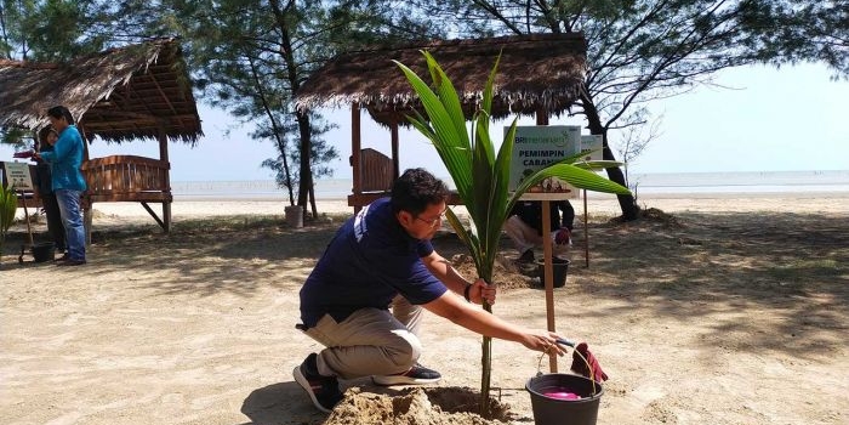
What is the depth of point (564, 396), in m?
2.17
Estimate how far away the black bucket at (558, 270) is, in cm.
519.7
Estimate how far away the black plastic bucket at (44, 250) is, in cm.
706.2
